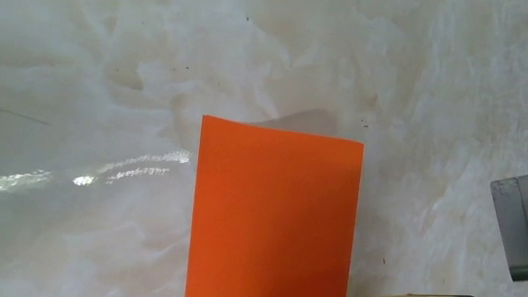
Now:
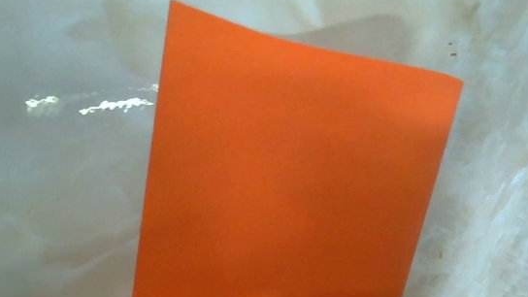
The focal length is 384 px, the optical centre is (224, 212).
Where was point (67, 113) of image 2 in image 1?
[157, 171]
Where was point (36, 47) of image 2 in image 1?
[146, 141]
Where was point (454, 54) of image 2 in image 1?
[366, 126]
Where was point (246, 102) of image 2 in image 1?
[241, 162]
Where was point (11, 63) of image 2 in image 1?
[136, 149]
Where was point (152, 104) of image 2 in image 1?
[195, 165]
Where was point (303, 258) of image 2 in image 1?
[282, 255]
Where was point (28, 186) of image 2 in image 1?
[140, 207]
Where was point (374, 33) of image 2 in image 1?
[310, 119]
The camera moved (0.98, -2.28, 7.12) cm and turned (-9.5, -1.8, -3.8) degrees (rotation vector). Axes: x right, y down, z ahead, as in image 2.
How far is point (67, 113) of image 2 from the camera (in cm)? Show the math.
Match in image 1: (157, 171)
Lens distortion: small
Corrected for the turn = (157, 171) rotated by (9.5, 1.8, 3.8) degrees = (172, 101)
Disparity in x = 172 − 67 = 105 px
Pixels from centre = 172 − 224 = -52 px
Depth = (focal length × move right − pixels from centre × move ahead) / disparity = (384 × 0.98 − (-52) × 7.12) / 105 = (376.32 − (-370.24)) / 105 = 746.56 / 105 = 7.1 cm
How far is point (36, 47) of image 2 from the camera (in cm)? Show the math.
Match in image 1: (146, 141)
Lens distortion: small
Corrected for the turn = (146, 141) rotated by (9.5, 1.8, 3.8) degrees = (162, 68)
Disparity in x = 162 − 36 = 126 px
Pixels from centre = 162 − 224 = -62 px
Depth = (focal length × move right − pixels from centre × move ahead) / disparity = (384 × 0.98 − (-62) × 7.12) / 126 = (376.32 − (-441.44)) / 126 = 817.76 / 126 = 6.5 cm
